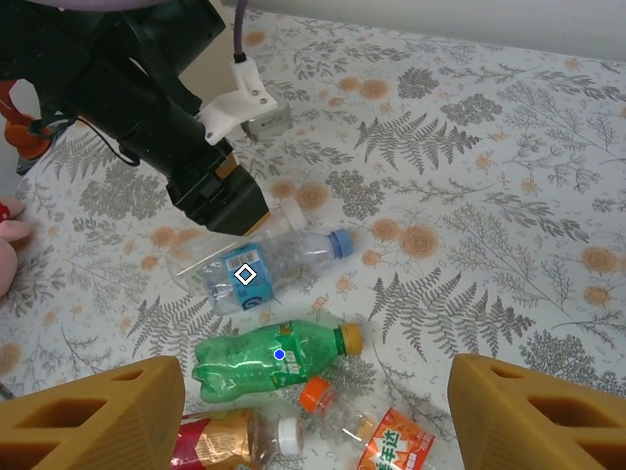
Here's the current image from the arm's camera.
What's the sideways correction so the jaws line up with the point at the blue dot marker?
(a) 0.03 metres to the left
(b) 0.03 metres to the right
a
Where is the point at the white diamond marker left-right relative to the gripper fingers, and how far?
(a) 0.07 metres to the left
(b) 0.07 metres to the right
a
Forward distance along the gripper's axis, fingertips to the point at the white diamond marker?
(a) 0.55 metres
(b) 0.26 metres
b
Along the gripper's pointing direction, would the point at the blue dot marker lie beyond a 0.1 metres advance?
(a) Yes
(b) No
a
